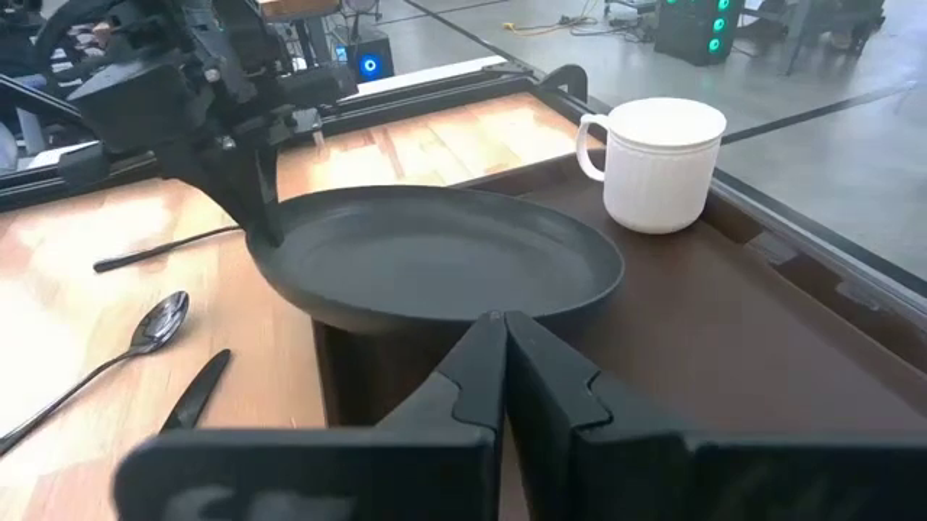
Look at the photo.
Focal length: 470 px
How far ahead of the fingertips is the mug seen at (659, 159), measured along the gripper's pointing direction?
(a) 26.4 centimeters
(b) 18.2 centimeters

a

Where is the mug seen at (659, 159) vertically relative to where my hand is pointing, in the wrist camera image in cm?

0.1 centimeters up

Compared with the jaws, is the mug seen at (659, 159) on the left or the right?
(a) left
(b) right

b

